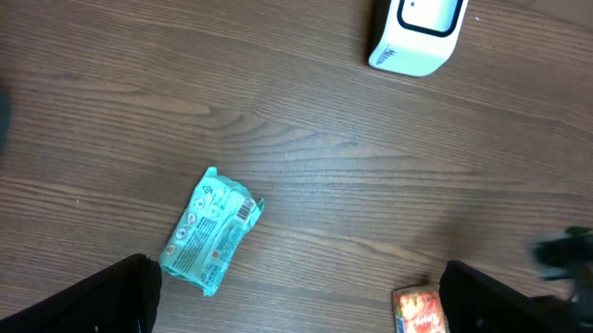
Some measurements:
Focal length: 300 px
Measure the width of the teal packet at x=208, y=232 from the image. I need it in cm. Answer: 6.8 centimetres
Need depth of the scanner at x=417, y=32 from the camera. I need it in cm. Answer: 33.3 centimetres
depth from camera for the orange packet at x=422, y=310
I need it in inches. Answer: 14.4 inches
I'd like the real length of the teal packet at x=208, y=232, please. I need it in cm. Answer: 11.5 centimetres
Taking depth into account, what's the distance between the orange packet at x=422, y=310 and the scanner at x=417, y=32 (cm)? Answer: 32.8 centimetres
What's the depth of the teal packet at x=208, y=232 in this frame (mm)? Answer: 327 millimetres
